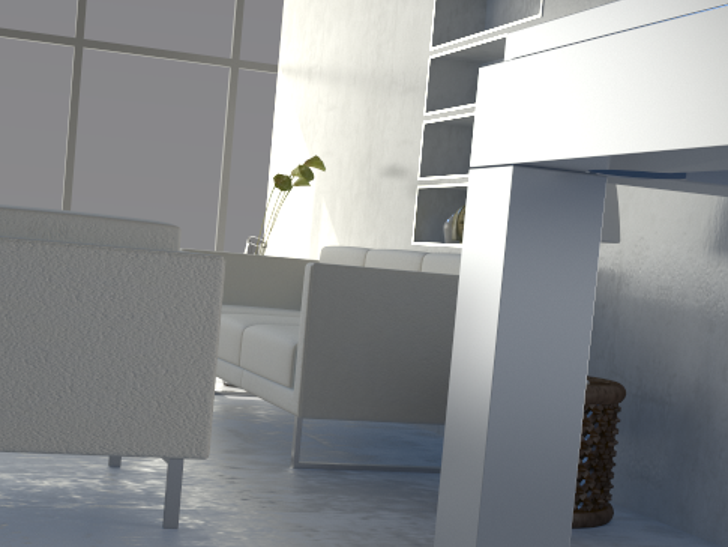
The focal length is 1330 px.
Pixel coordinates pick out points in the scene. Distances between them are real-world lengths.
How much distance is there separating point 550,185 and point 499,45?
364 centimetres

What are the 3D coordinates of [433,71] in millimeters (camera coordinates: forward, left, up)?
(5247, -268, 785)

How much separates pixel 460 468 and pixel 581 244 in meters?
0.25

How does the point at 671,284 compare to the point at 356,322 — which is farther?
the point at 356,322

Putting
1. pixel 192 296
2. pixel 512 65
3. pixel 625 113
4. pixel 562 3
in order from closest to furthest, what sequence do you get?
1. pixel 625 113
2. pixel 512 65
3. pixel 192 296
4. pixel 562 3

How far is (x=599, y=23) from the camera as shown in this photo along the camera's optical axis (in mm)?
1192

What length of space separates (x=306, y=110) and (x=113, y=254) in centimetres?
408

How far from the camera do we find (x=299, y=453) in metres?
3.79

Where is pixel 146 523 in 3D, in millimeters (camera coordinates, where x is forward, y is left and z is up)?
(2860, 473, -544)

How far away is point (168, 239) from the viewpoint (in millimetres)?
2853

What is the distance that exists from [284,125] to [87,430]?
4513 millimetres

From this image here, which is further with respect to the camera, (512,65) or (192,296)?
(192,296)

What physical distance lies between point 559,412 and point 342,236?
15.7 feet

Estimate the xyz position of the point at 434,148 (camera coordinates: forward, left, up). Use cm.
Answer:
(526, -28, 49)

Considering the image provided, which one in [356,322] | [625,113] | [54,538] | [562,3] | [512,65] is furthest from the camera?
[562,3]

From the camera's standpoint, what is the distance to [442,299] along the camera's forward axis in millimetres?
3864

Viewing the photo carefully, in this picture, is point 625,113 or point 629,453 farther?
point 629,453

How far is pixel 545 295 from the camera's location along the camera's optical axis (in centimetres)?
130

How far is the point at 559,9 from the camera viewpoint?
14.0 ft

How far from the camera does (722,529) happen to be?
3221 mm

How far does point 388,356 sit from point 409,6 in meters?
2.16

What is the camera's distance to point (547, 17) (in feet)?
14.2

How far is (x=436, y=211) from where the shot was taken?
5.28 metres
